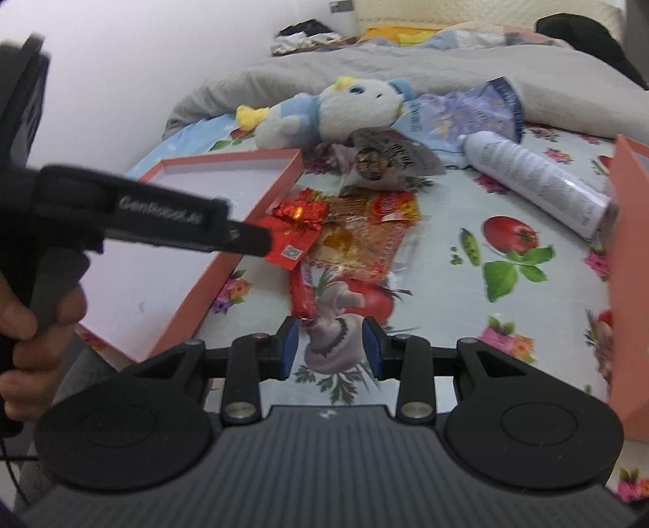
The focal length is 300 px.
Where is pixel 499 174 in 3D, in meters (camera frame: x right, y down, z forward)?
(0.213, -0.097, 0.328)

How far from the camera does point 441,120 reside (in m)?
0.393

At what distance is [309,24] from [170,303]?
211.6 cm

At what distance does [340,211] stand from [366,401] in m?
0.207

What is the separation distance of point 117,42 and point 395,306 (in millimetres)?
1320

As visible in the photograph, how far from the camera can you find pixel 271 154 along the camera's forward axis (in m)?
0.432

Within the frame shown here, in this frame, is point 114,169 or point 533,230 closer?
point 533,230

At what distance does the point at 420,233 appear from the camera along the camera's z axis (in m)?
0.306

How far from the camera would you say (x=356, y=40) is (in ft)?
5.528

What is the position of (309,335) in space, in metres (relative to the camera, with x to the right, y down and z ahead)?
(-0.017, 0.068, 0.235)

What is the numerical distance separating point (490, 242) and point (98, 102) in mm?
1258

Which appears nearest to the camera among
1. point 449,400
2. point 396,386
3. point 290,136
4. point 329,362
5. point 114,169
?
point 449,400

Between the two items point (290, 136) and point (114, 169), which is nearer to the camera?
point (290, 136)

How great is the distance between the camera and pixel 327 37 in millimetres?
1559

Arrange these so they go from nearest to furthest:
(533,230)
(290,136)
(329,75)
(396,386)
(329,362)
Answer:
(396,386), (329,362), (533,230), (290,136), (329,75)

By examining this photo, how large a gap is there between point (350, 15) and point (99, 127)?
5.607ft

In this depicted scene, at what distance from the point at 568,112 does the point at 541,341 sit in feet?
1.744

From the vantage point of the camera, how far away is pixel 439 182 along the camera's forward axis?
37.0cm

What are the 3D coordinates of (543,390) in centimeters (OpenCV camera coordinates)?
(5.1, 3.4, 5.3)

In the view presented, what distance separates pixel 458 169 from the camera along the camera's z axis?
15.23 inches

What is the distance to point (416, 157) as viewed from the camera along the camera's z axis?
1.148ft

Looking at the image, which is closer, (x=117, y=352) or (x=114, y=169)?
(x=117, y=352)

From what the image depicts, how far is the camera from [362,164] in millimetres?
344
